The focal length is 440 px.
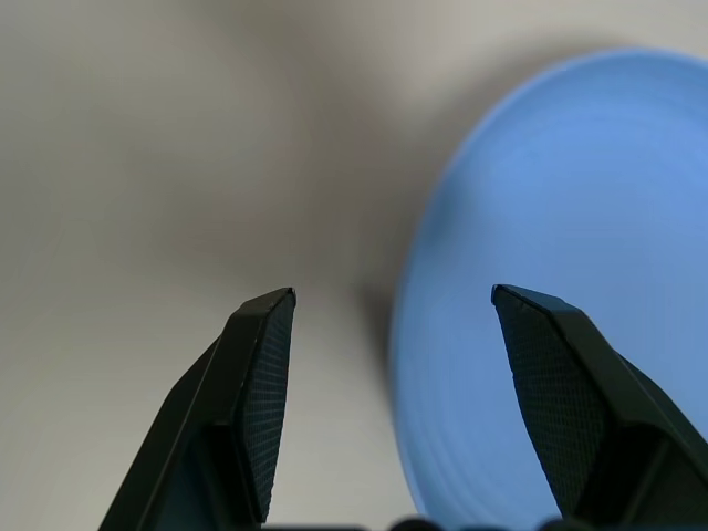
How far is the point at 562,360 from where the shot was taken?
7.3 centimetres

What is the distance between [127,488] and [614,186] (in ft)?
0.559

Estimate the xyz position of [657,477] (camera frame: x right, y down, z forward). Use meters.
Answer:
(0.044, 0.030, 0.061)

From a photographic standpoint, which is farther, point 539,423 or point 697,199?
point 697,199

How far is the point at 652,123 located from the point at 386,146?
0.331 feet

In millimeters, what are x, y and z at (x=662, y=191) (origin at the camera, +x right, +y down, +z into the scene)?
(118, -28, 163)

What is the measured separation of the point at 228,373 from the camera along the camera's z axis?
6.8 centimetres

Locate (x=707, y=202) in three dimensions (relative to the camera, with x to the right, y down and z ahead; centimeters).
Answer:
(14.0, -2.4, 16.8)

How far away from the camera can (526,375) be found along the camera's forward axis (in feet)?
0.290

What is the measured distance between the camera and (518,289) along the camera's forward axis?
3.92 inches

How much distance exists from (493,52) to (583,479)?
13.5 cm

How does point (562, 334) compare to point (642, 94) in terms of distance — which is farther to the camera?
point (642, 94)

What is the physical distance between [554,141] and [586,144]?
1.4cm

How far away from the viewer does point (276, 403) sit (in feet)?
0.267

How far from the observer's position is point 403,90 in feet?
0.471

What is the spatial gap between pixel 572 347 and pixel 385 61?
110 mm

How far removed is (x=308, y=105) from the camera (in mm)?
137

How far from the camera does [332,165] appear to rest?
0.452 ft

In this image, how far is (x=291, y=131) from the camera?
0.136 m

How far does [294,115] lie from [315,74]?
14 millimetres

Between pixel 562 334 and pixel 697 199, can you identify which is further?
pixel 697 199
